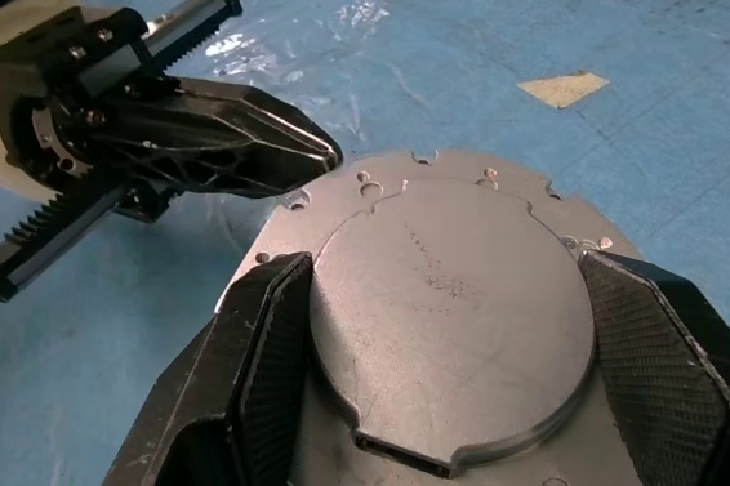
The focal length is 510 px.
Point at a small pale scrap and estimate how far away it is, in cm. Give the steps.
Location: (559, 90)
Endpoints: (534, 96), (607, 82)
Apparent size = sqrt((607 - 534)**2 + (96 - 82)**2) = 74 px
True size ~ 2.9 cm
Depth = focal length * true size / apparent size = 510 * 2.9 / 74 = 20.0 cm
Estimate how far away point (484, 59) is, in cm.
24.1
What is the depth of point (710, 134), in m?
0.170
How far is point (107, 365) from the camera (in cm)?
18.5
